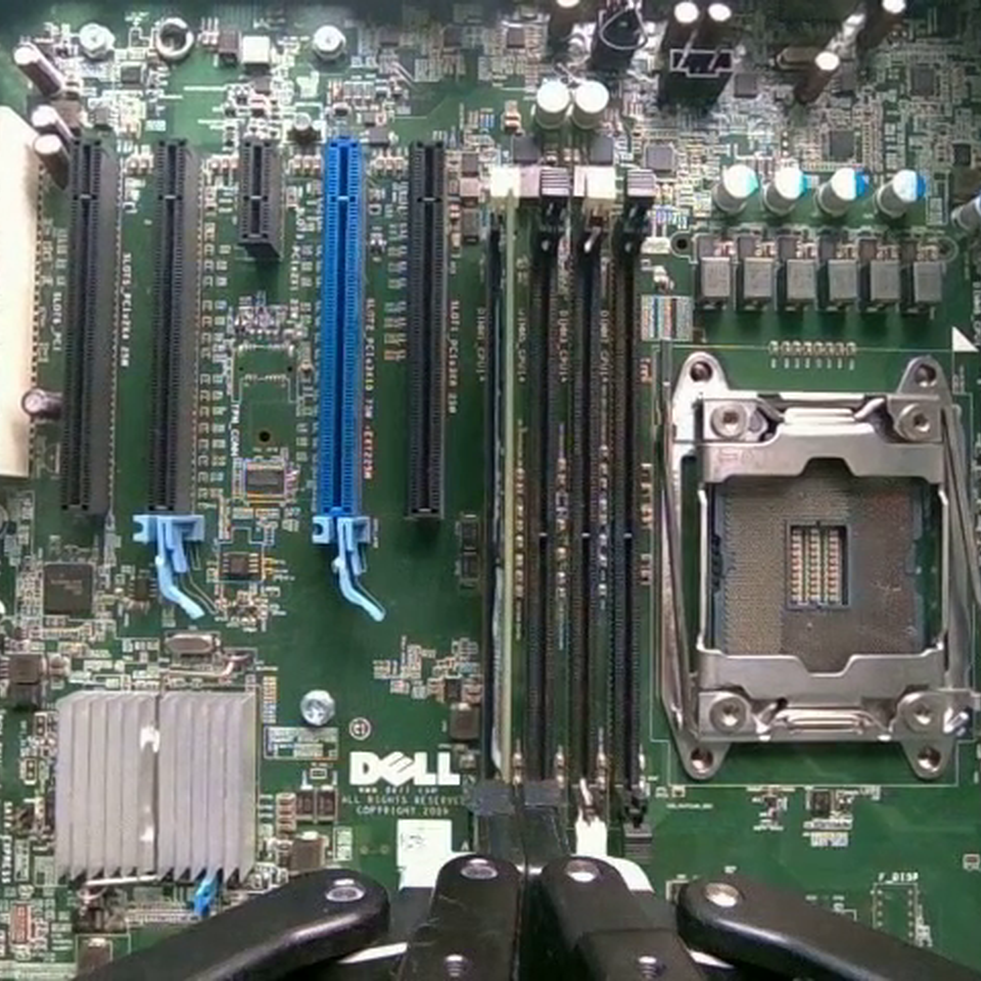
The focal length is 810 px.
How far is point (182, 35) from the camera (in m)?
0.202
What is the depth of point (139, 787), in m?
0.187
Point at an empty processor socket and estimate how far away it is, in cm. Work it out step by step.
Location: (818, 548)
Edges: (819, 392), (822, 741)
Apparent size = √((822 − 819)² + (741 − 392)²) = 349 px
Real size ≈ 8.5 cm
Distance = focal length × real size / apparent size = 810 × 8.5 / 349 = 19.7 cm
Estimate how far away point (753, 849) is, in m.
0.196
